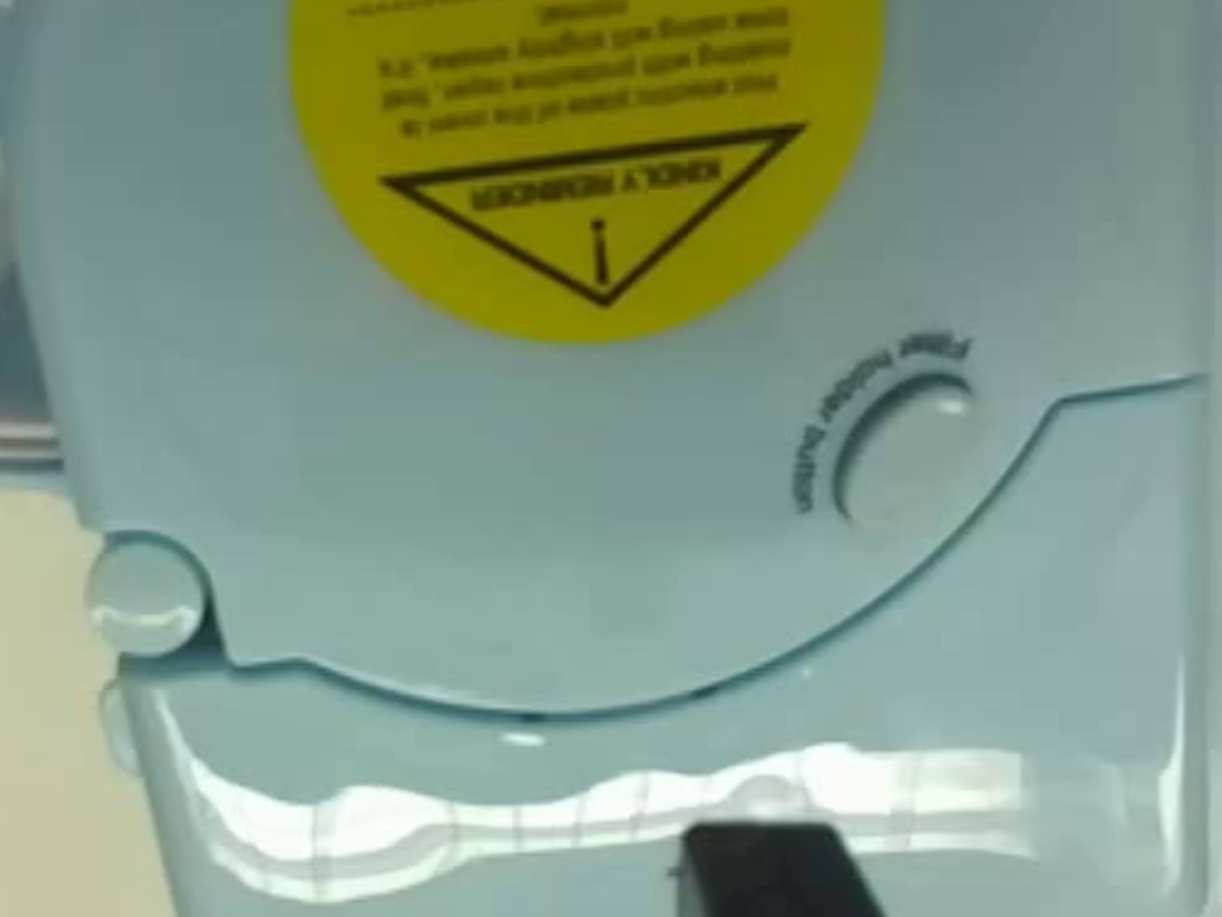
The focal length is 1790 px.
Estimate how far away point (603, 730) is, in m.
0.230
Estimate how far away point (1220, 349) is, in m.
0.211
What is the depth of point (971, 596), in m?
0.221
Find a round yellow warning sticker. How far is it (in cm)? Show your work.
Pixel: (581, 54)
Opposite edges: (293, 86), (876, 86)
Span in the image = 876 - 293 = 583 px
True span: about 6.5 cm
Distance from the camera = focal length * true span / span in the image = 1790 * 6.5 / 583 = 20.0 cm
